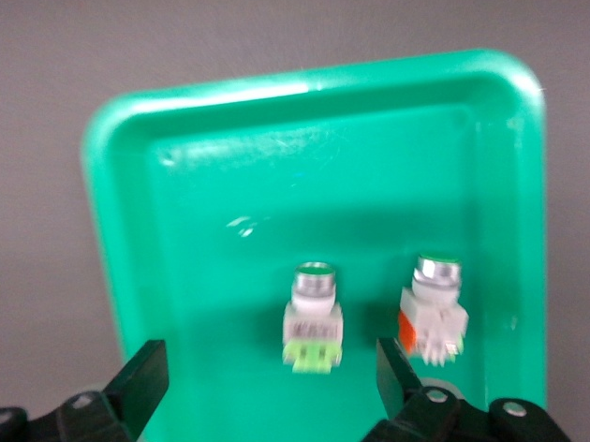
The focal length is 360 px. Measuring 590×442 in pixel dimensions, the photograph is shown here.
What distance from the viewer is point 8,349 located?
262mm

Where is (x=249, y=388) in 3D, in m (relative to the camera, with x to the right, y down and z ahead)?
(-0.033, 0.122, 0.262)

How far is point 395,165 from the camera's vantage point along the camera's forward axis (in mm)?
235

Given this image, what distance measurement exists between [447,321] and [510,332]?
51mm

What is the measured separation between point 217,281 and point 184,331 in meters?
0.045

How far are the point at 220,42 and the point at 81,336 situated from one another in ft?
0.738

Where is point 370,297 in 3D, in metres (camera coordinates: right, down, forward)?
(0.052, 0.053, 0.250)

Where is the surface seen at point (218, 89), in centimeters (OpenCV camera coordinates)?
(-4.3, -7.3, 20.3)

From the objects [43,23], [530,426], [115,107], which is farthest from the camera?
[43,23]

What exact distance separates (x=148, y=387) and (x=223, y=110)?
149 mm

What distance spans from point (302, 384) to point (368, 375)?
48 millimetres

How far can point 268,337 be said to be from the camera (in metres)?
0.256

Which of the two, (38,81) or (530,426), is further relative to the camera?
(38,81)

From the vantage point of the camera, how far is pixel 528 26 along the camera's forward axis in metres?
0.221

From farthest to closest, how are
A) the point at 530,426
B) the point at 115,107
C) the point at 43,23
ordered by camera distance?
the point at 43,23, the point at 115,107, the point at 530,426

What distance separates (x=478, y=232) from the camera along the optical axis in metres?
0.239

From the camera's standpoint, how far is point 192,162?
0.237 meters

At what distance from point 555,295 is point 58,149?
0.350 meters

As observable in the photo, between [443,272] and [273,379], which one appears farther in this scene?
[273,379]

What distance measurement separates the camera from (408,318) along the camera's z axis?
0.743 feet

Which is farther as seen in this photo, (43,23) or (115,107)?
(43,23)

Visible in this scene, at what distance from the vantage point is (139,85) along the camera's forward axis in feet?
0.760

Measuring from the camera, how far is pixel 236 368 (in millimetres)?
260
